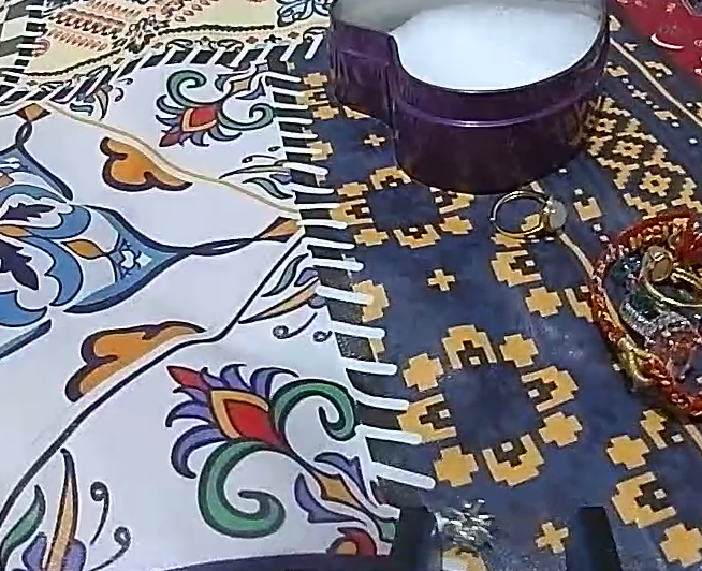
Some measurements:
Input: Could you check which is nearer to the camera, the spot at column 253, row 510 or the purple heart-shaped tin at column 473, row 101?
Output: The spot at column 253, row 510.
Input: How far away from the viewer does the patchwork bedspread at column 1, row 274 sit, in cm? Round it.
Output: 15 cm.
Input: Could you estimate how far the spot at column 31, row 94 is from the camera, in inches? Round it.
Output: 9 in.
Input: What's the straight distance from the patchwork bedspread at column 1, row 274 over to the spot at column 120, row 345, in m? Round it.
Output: 0.04 m.
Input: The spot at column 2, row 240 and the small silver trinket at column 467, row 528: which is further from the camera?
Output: The spot at column 2, row 240.
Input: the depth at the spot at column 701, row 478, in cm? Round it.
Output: 12 cm.
